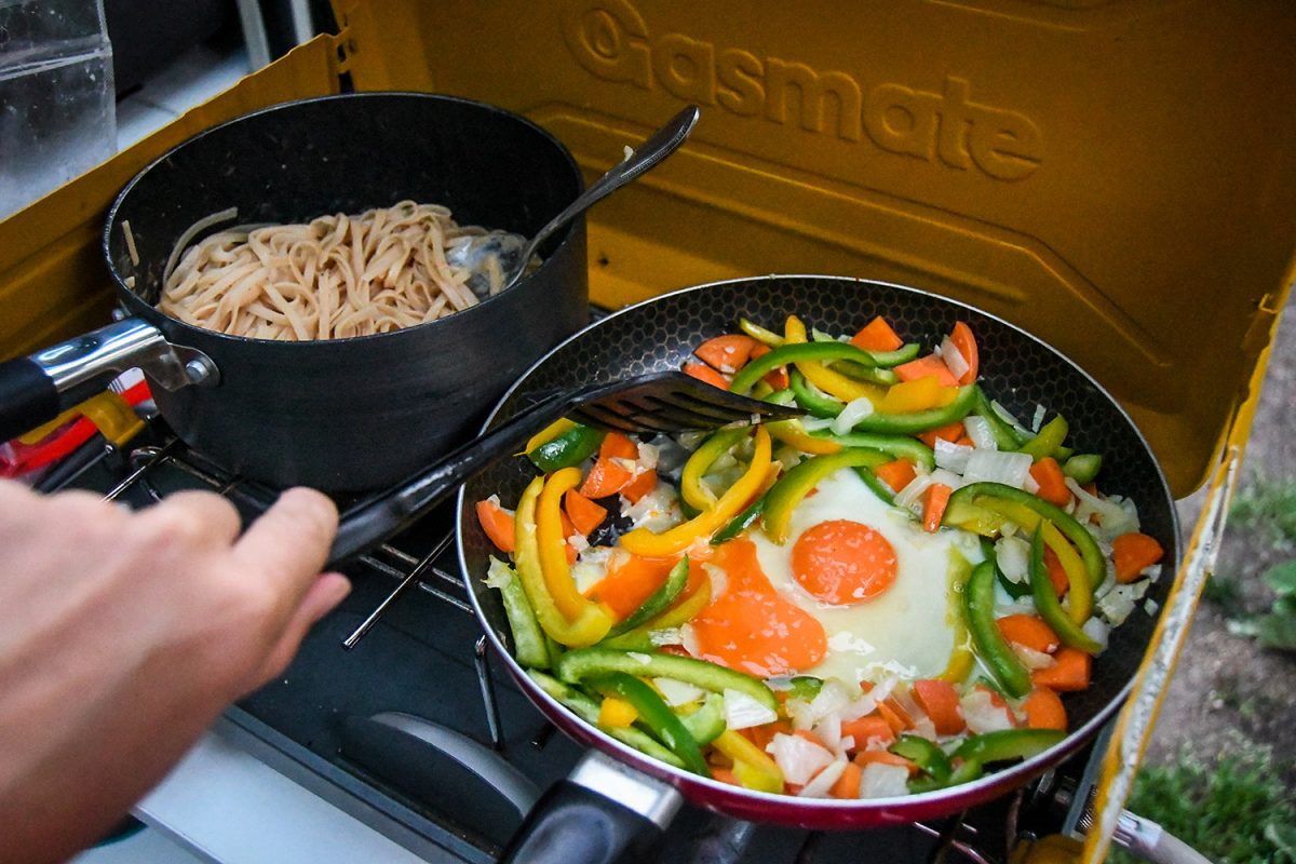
Prompt: How far is the pasta in pot from where the picture was taken? I need it in inches. Format: JSON
Response: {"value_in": 27.0}

Prompt: Depth of the green bell pepper slice @ (663, 667) from the viewer? I need it in inches. Format: JSON
Response: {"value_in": 21.4}

